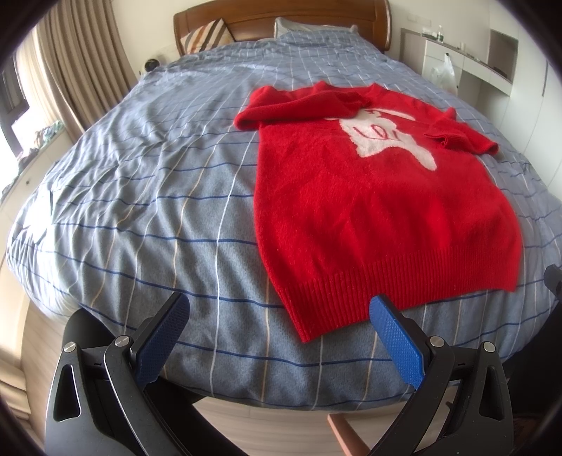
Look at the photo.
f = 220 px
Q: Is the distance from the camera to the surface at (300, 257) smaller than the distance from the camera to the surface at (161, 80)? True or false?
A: true
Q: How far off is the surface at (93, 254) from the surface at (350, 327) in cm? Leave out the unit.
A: 29.0
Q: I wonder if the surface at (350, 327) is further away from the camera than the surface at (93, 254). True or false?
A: false
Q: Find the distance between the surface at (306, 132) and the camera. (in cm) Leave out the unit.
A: 25.9
